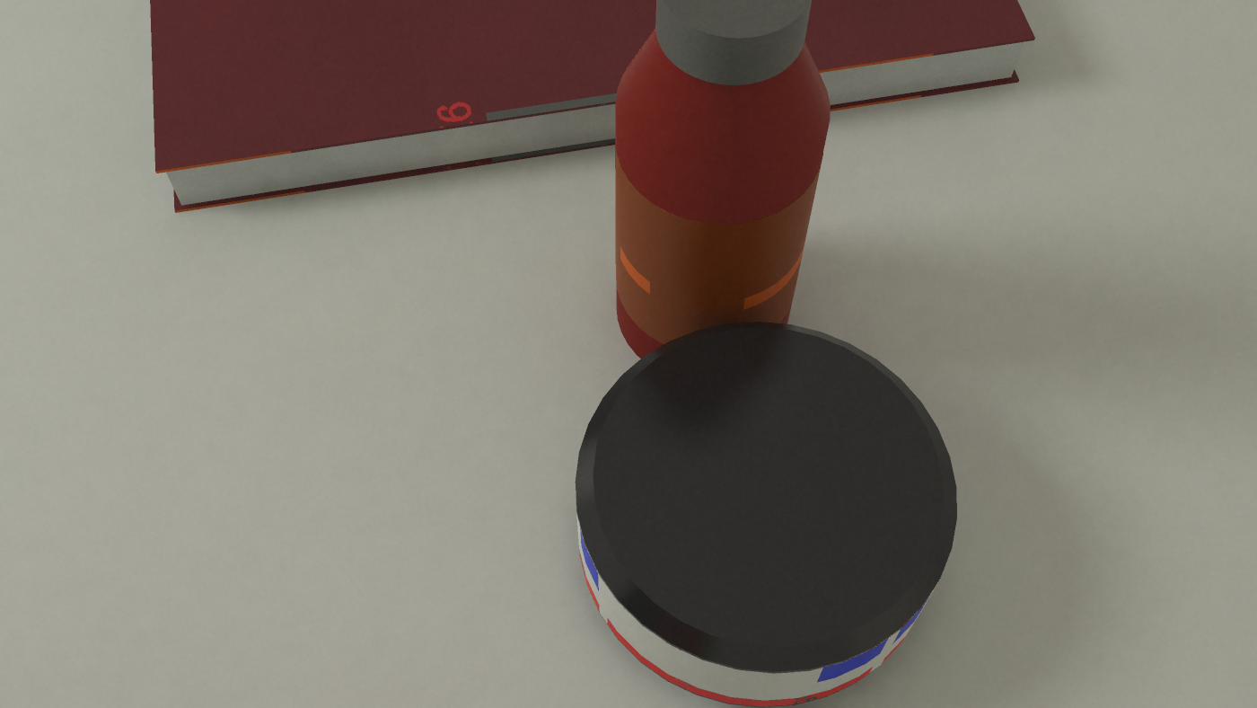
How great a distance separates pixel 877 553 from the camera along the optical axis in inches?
11.28

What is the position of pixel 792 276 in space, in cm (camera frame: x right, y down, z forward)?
(4.0, -1.9, 32.3)

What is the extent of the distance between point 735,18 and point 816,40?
0.14 meters

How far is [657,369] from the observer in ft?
1.01

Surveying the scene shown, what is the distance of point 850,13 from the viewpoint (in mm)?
387

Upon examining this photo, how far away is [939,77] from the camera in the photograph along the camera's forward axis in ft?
1.29

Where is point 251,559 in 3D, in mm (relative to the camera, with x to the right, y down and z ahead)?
(-91, 49, 322)

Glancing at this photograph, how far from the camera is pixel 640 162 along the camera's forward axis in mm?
281

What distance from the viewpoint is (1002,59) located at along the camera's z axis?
1.282 ft

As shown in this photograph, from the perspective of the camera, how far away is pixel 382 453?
33.7 centimetres

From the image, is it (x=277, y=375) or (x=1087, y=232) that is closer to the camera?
(x=277, y=375)

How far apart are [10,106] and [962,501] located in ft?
0.96

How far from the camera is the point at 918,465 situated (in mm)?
297

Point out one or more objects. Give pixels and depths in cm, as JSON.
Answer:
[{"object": "can", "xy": [762, 512], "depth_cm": 29.1}]

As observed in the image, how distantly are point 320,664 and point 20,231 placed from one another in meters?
0.15

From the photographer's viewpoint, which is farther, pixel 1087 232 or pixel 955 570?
pixel 1087 232

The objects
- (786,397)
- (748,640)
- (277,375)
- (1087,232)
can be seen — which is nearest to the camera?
(748,640)

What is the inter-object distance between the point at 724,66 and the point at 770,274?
0.07m
